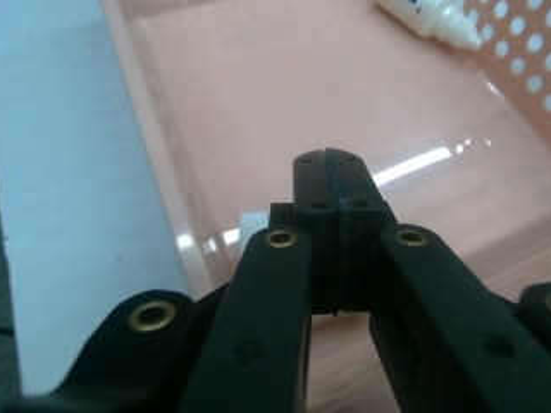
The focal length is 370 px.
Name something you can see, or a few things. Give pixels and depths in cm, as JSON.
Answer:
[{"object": "basket floor", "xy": [302, 95], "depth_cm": 22.1}]

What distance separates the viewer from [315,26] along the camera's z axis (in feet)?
0.819

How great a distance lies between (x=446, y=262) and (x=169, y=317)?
0.168ft

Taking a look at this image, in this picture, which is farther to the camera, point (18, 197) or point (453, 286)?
point (18, 197)

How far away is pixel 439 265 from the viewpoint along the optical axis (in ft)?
0.223

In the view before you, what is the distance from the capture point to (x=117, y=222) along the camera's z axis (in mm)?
186

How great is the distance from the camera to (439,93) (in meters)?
0.222

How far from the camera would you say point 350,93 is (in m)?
0.222

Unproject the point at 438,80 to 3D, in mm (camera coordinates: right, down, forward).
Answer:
(103, -80, 228)

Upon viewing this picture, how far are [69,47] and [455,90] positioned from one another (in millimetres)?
240

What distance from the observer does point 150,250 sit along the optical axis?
179mm

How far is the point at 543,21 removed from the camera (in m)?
0.185

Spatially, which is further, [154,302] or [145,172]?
[145,172]

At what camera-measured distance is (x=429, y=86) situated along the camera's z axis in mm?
225

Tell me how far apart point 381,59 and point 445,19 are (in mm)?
44

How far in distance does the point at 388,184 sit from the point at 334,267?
11.7 centimetres

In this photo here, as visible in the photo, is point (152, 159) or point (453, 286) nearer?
point (453, 286)

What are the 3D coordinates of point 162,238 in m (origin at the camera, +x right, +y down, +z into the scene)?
(-0.053, 0.015, 0.182)
